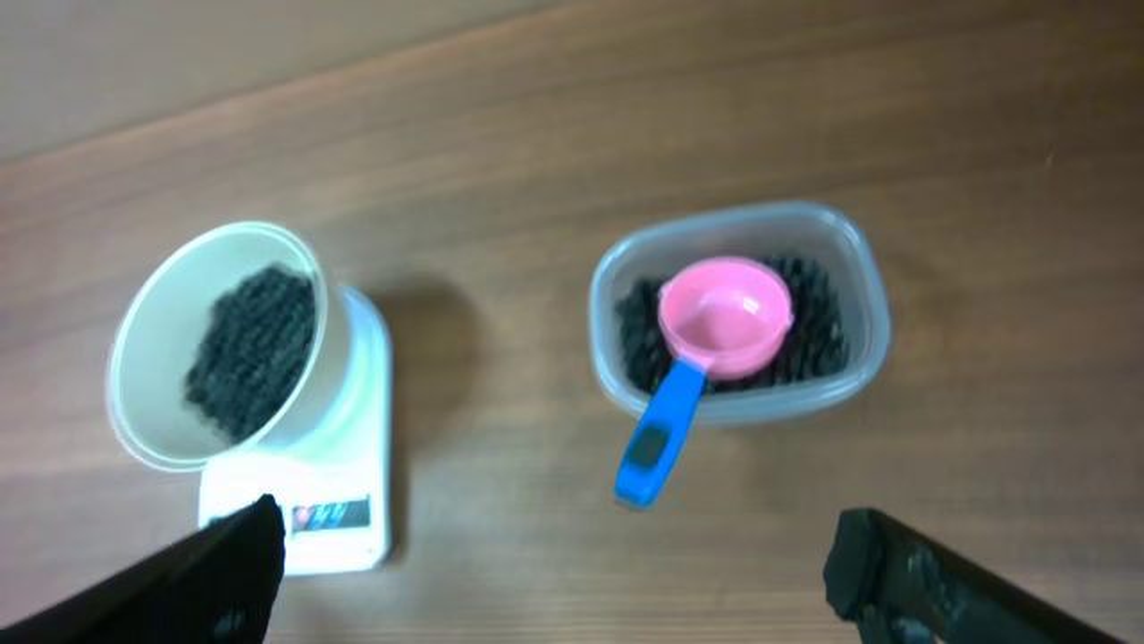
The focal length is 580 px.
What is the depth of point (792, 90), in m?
0.45
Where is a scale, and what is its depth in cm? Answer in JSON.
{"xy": [324, 474], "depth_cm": 41.7}
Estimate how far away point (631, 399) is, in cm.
32.8
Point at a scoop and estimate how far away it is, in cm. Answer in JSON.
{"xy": [724, 301], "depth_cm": 36.7}
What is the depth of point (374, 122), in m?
0.55
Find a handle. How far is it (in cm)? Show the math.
Position in the image: (665, 423)
Edges: (628, 502), (693, 365)
Size in pixels = sqrt((693 - 628)^2 + (502 - 365)^2) = 152 px
True size ≈ 8.3 cm
Depth = focal length * true size / size in pixels = 580 * 8.3 / 152 = 31.7 cm
